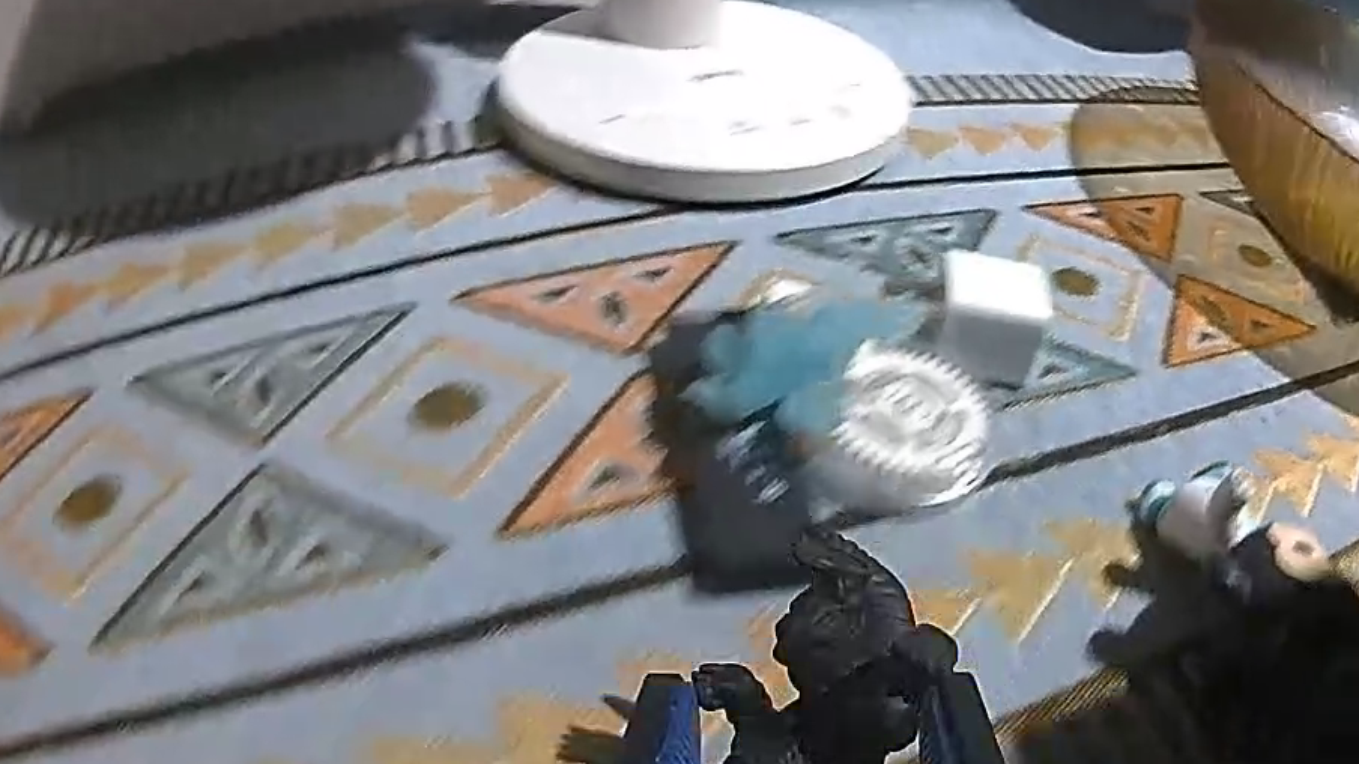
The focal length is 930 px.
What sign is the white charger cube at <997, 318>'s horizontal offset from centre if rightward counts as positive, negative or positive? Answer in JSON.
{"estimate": "positive"}
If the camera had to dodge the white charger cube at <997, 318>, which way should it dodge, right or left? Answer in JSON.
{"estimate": "left"}
